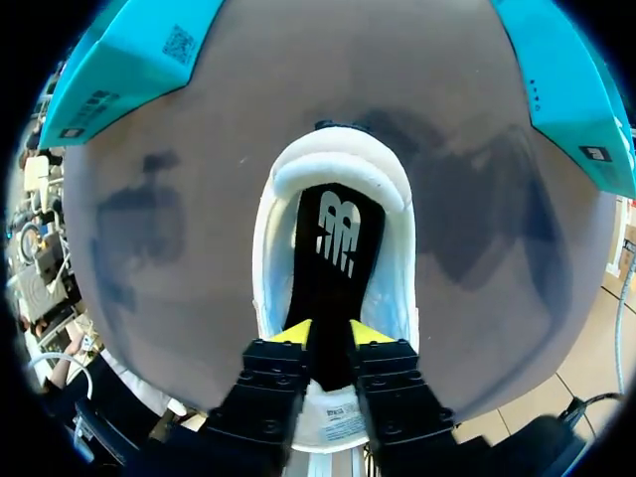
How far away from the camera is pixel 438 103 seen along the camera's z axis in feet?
0.473

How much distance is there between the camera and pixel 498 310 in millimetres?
207

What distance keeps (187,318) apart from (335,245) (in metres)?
0.239

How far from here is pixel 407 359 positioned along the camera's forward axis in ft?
0.254

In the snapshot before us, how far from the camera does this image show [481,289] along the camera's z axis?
0.648ft

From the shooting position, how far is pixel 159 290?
213 mm

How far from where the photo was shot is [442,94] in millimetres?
141

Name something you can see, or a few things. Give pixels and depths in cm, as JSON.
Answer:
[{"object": "black insole", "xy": [333, 249], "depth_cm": 14.1}]

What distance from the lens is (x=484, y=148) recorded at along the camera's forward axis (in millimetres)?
153

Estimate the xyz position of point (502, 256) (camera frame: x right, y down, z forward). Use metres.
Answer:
(0.199, 0.015, 0.185)

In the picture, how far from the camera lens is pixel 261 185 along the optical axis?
17.3cm

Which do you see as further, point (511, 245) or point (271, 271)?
point (511, 245)

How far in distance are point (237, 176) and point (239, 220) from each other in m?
0.041

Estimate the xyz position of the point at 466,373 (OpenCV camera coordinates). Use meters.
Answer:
(0.222, 0.212, 0.243)

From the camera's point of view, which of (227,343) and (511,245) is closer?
(511,245)

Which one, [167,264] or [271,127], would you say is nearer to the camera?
[271,127]

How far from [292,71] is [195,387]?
1.737 feet
